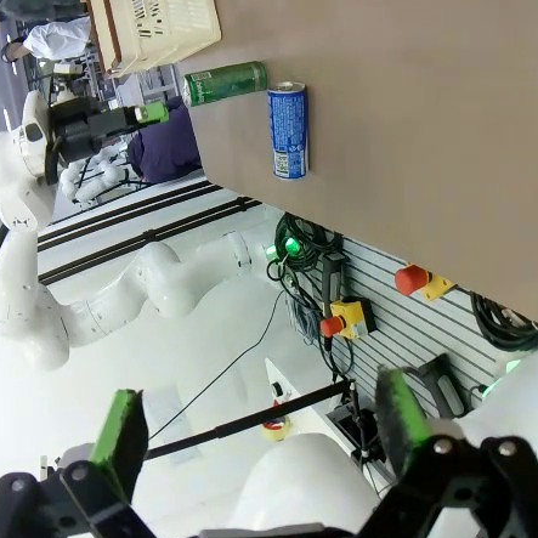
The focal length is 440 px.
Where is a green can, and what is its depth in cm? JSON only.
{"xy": [227, 84], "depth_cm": 63.5}
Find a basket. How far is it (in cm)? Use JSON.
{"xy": [157, 13], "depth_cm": 68.8}
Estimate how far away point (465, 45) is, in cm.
30.7
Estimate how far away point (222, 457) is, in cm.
176.0
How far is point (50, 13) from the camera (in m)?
2.433
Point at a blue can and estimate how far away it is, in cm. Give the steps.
Position in the image: (288, 131)
Opposite edges: (287, 81), (291, 179)
Span in the image = √((291 − 287)² + (179 − 81)²) = 98 px
Actual span ≈ 14.0 cm
Depth = focal length × actual span / span in the image = 440 × 14.0 / 98 = 62.9 cm
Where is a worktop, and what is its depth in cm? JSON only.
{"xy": [485, 117], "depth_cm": 32.2}
